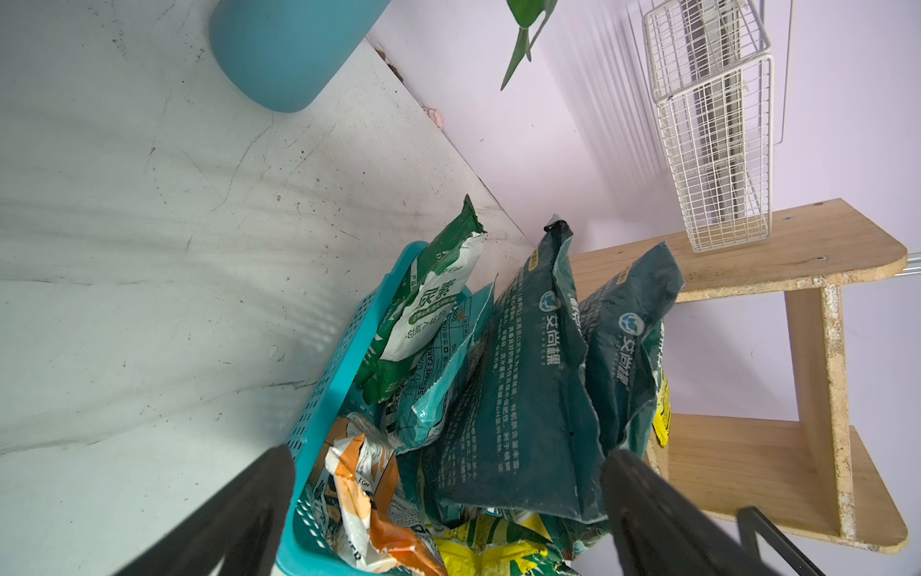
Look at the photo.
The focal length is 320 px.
Straight-line range from the fingertips to the green fertilizer bag at column 436, row 277: 14.9 cm.
